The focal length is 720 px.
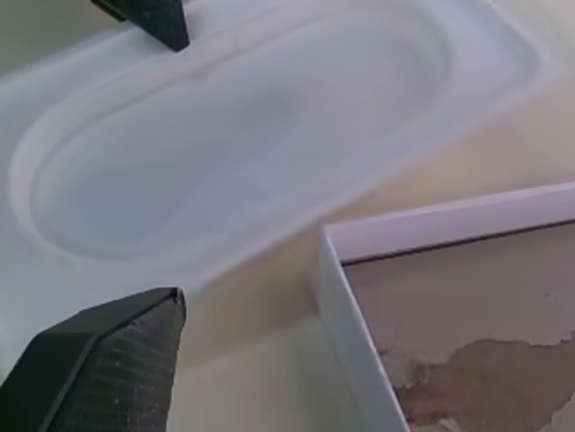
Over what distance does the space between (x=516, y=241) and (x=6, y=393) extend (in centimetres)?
20.6

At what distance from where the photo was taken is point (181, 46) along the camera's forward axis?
0.693 ft

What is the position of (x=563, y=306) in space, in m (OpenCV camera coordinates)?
(0.093, 0.030, 0.232)

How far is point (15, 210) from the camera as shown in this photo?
0.210 metres

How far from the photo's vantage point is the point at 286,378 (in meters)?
0.203

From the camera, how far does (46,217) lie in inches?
8.22

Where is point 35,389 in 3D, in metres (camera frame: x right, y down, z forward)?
(-0.024, 0.016, 0.069)

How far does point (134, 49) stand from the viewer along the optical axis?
233 mm

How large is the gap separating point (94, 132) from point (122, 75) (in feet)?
0.067

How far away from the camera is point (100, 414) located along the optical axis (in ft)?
0.238

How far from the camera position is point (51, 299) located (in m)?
0.197

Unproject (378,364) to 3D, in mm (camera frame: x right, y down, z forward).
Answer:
(24, 39, 185)

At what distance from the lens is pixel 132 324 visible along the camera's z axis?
83 millimetres

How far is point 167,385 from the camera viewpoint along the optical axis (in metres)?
0.094
